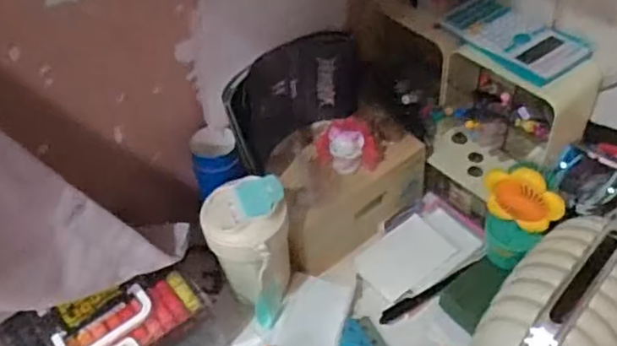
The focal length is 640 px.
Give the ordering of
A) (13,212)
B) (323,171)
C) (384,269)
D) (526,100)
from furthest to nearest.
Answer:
(384,269) → (323,171) → (526,100) → (13,212)

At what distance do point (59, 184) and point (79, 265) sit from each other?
77 millimetres

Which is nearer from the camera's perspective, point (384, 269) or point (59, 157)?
point (59, 157)

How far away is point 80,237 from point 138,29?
0.693ft

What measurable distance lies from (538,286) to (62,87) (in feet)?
1.574

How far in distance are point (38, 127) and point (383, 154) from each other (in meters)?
0.377

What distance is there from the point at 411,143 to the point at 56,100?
0.398 meters

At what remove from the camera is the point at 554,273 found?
0.598 metres

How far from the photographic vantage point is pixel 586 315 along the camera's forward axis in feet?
1.833

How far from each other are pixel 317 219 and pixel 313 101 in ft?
0.507

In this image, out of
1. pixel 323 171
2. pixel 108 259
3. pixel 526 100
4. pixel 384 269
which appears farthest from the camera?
pixel 384 269

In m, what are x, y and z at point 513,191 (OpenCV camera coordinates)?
(0.202, 0.018, 0.635)

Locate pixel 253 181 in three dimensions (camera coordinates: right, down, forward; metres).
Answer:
(-0.057, 0.009, 0.679)

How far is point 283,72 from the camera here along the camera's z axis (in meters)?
0.749

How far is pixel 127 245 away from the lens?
596 millimetres

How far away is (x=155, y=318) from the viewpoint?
64.5 centimetres

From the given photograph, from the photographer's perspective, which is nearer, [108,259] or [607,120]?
[108,259]

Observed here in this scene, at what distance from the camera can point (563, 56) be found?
26.88 inches

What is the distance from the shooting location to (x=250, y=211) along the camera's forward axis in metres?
0.660

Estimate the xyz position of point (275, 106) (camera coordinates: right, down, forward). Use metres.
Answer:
(-0.039, -0.078, 0.761)

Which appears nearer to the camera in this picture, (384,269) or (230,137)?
(230,137)

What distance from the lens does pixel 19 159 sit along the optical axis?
1.702ft

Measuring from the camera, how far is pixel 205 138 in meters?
0.716
